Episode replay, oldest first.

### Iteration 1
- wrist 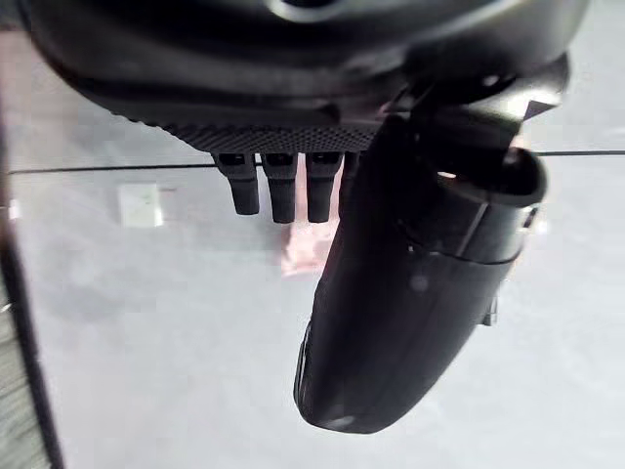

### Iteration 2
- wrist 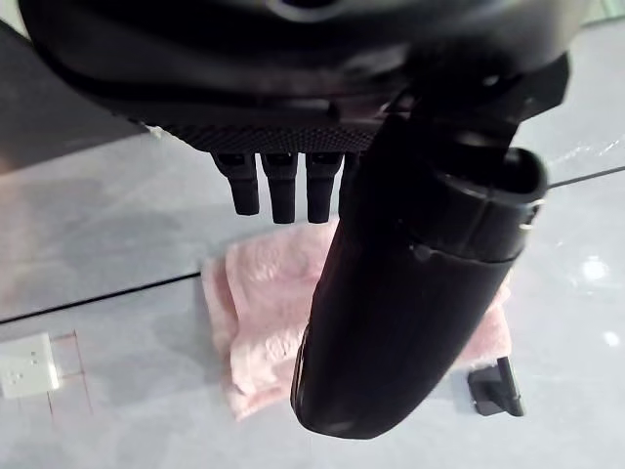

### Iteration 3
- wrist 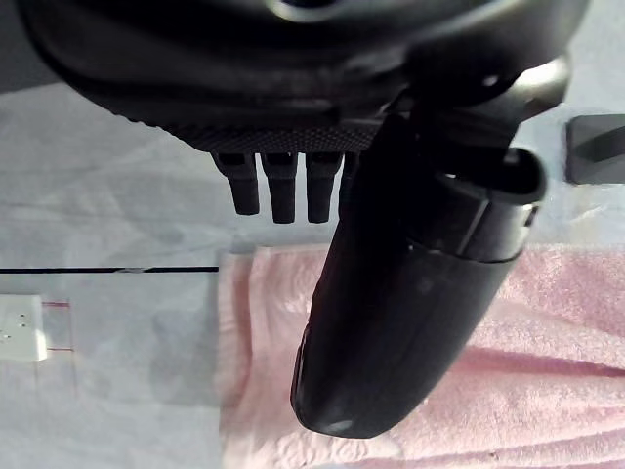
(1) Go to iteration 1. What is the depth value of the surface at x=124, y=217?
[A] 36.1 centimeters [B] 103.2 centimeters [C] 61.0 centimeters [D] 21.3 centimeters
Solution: C
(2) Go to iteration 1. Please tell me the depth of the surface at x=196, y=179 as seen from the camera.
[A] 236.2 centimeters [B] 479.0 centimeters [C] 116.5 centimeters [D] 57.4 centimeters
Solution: D
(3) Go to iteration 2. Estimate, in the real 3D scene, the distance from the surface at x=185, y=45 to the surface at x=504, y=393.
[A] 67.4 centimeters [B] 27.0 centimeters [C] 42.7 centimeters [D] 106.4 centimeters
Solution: C
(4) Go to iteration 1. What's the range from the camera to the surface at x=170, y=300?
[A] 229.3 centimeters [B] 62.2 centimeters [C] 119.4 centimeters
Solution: B
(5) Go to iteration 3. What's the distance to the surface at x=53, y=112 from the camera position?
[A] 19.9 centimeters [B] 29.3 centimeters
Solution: B
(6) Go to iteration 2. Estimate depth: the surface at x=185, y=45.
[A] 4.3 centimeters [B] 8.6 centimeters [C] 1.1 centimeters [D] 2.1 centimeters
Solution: A
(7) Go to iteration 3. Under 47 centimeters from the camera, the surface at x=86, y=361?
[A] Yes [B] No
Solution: A
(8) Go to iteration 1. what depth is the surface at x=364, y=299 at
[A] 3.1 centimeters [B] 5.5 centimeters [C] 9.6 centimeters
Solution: B
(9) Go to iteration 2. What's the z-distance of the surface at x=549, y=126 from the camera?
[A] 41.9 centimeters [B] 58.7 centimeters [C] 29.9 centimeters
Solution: A
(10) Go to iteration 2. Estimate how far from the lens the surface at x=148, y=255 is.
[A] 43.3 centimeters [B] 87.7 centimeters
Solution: A
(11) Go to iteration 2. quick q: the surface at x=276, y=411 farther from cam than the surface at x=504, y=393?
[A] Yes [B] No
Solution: A
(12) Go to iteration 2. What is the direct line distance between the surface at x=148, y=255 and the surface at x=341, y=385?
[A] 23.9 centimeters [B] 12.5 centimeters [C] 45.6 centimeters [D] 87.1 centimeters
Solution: C
